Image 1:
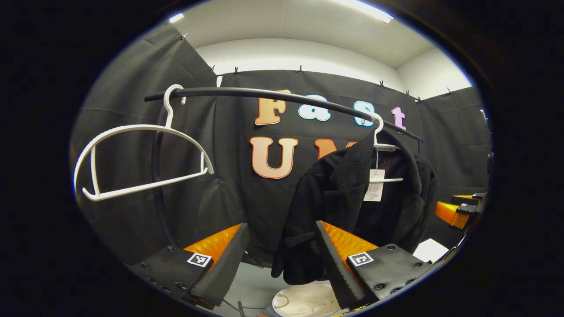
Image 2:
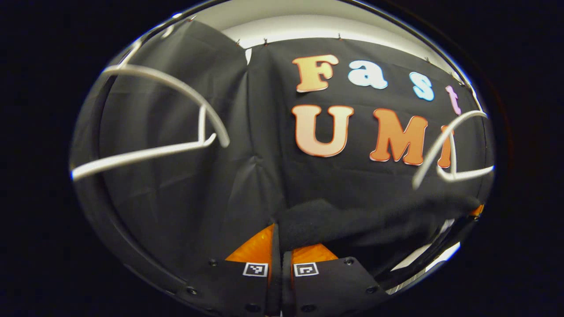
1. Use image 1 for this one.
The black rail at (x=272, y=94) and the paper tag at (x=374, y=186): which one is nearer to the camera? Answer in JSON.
{"estimate": "black rail"}
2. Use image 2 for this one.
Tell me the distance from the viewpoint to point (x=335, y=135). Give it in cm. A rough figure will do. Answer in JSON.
{"estimate_cm": 77}
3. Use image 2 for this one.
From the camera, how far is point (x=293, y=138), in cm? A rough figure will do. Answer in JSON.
{"estimate_cm": 88}
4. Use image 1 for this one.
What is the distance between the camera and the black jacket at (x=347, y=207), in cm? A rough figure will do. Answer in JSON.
{"estimate_cm": 28}
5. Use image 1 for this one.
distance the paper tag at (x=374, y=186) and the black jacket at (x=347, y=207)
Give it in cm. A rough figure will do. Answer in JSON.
{"estimate_cm": 10}
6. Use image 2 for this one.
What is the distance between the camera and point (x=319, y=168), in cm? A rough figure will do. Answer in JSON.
{"estimate_cm": 83}
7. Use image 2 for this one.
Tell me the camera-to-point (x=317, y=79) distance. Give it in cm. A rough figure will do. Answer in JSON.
{"estimate_cm": 75}
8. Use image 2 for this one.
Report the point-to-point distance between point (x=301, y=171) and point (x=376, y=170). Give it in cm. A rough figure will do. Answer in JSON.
{"estimate_cm": 47}
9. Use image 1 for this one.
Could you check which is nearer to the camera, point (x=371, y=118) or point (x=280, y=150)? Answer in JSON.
{"estimate": "point (x=371, y=118)"}
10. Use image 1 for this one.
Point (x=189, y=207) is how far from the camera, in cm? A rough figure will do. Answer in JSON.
{"estimate_cm": 75}
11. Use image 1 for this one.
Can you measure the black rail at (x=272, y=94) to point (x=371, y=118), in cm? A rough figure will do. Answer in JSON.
{"estimate_cm": 26}
